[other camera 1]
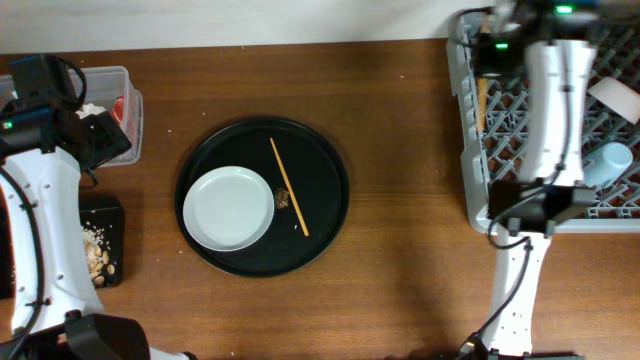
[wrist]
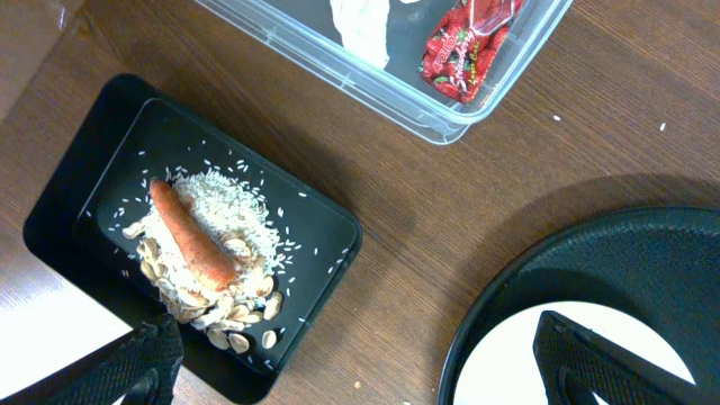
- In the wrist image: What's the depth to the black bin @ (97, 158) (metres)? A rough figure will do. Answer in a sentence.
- It's about 0.36 metres away.
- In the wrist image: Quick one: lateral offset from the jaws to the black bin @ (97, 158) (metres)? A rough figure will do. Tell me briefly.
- Estimate: 0.26 metres to the left.
